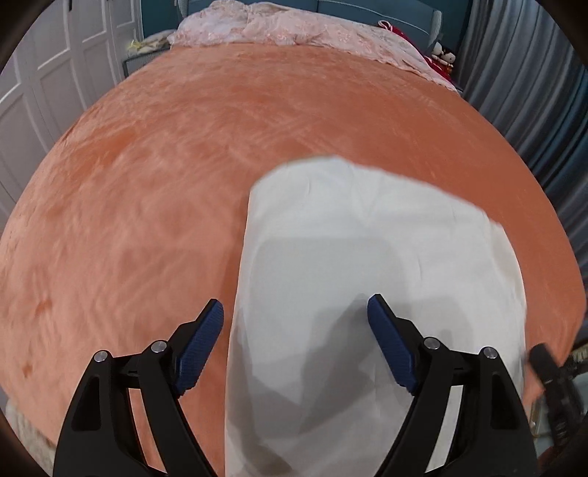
Looking at this photo, would you say the spot at column 128, row 290 is nearer to the camera than the spot at column 162, row 360?
No.
If you measured from the camera, how much farther would the spot at column 163, row 247 be than the spot at column 169, row 391?
16.1 cm.
Depth of the spot at column 133, row 274 from the viewer?
18.6 cm.
How far from the camera would you say the spot at column 155, row 271 is?
19.2 cm.
I'd like the distance from the camera to the spot at column 119, row 228.
21.1 cm.
